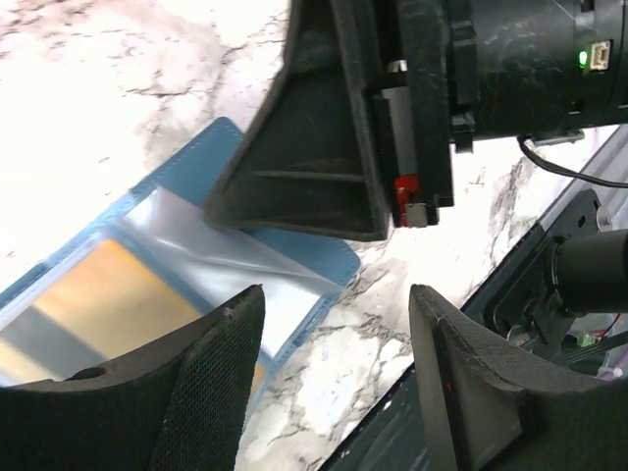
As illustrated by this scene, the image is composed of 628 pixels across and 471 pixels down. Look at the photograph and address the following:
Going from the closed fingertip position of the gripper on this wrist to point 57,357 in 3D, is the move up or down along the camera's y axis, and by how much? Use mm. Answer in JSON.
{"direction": "down", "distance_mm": 25}

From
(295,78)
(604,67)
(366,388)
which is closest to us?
(604,67)

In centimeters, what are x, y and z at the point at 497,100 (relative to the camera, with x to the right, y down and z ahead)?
(5.3, -3.9, 11.9)

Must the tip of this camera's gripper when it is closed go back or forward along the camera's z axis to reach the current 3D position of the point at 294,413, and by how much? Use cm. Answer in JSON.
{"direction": "forward", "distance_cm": 6.0}

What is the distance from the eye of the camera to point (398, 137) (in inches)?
5.11

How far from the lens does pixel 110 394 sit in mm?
58

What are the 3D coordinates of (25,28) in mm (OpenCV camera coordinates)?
(-111, -80, 176)

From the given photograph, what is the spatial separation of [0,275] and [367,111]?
14.2cm

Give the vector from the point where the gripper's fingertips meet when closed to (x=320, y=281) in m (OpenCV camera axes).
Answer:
(-0.004, 0.004, 0.076)

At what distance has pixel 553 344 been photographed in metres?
0.313

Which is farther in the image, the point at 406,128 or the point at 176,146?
the point at 176,146

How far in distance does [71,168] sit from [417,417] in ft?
0.714

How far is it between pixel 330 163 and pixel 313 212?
23 millimetres

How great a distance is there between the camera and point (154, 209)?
19.0cm

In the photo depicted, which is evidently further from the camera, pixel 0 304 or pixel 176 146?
pixel 176 146

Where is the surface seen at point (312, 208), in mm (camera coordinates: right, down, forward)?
(0, -10, 164)

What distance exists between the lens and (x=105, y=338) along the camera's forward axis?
0.173m

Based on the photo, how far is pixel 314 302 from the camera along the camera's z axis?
222mm

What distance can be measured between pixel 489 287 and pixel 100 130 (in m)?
0.251

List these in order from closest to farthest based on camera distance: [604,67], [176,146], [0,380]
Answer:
[604,67]
[0,380]
[176,146]

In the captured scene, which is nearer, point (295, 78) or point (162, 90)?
point (295, 78)

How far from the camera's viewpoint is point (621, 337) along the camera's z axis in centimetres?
27.3

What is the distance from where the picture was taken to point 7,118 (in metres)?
0.170

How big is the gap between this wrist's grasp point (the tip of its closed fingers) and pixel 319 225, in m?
0.028

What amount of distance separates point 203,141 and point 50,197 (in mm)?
66

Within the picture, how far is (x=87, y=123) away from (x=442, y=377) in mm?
168

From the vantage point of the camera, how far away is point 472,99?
0.117 m
